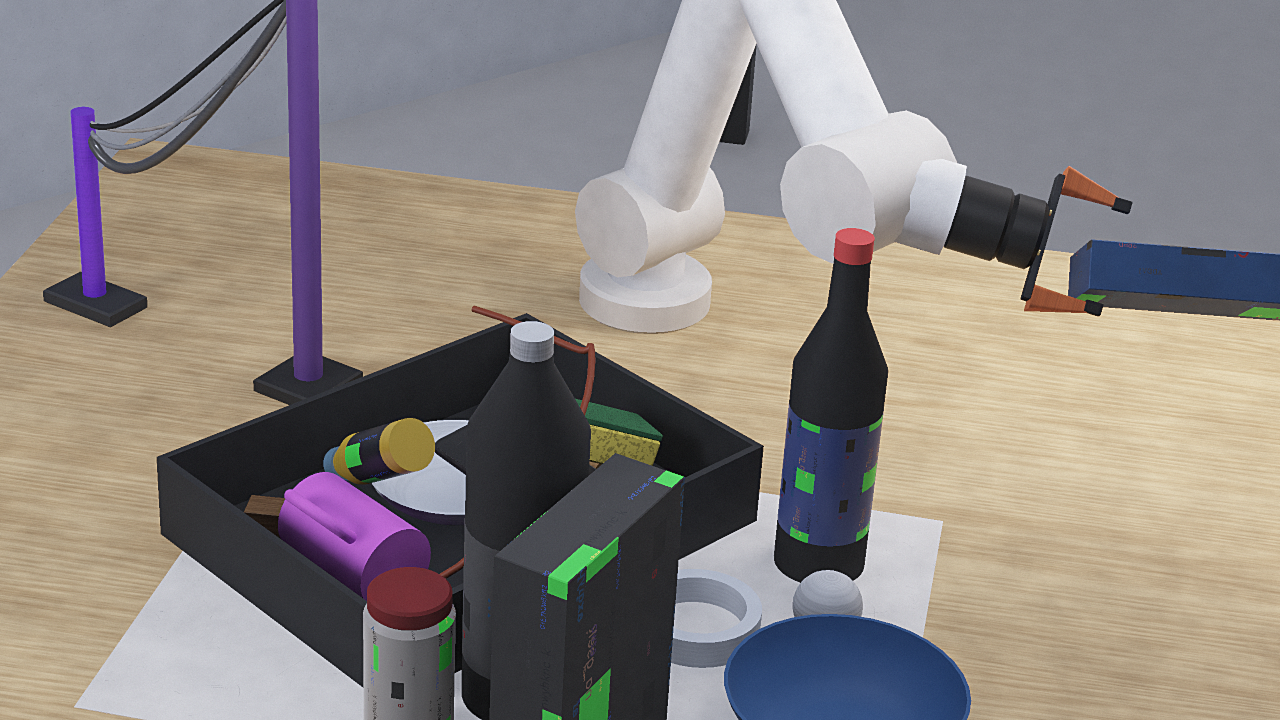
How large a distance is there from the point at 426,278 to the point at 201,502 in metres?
0.549

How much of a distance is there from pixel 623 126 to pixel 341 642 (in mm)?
3010

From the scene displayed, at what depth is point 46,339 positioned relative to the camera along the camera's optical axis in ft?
7.157

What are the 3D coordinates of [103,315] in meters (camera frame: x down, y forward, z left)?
(-0.042, 2.204, 0.512)

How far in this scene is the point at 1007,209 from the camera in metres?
1.856

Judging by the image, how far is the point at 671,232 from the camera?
221.5 cm

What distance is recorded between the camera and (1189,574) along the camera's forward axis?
1938mm

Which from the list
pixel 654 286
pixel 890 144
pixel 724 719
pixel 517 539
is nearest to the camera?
pixel 517 539

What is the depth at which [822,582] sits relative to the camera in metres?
1.802

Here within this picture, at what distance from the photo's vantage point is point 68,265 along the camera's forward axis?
2.315 metres

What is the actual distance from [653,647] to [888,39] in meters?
3.675

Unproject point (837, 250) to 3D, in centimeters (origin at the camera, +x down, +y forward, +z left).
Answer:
(-8.4, 177.6, -15.2)

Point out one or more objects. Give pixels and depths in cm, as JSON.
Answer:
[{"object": "ball", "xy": [827, 595], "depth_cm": 179.5}, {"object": "jar", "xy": [409, 646], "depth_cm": 157.6}]

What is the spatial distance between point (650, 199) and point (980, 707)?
654 millimetres

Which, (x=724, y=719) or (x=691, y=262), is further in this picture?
(x=691, y=262)

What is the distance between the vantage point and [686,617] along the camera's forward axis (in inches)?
72.58

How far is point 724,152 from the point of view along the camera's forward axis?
4.583 meters

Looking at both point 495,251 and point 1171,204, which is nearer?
point 495,251
